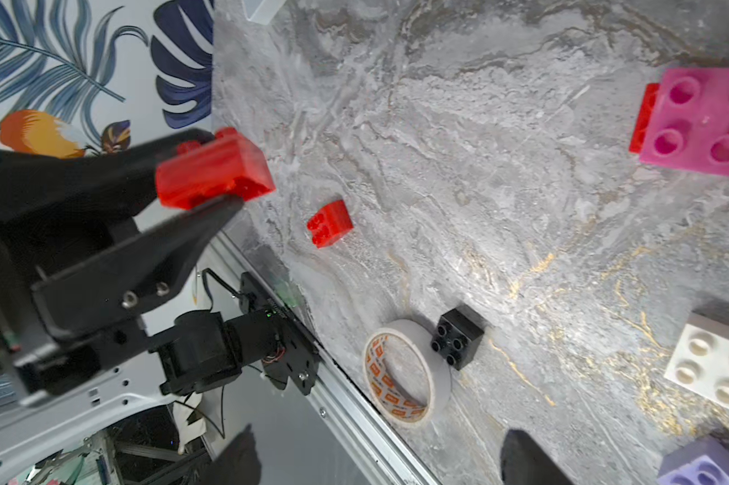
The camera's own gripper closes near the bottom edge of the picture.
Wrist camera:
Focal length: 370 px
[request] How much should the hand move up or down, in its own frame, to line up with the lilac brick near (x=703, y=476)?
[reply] down: 4 inches
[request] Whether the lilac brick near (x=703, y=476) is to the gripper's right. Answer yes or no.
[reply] yes
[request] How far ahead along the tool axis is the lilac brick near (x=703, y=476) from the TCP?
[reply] 2 inches
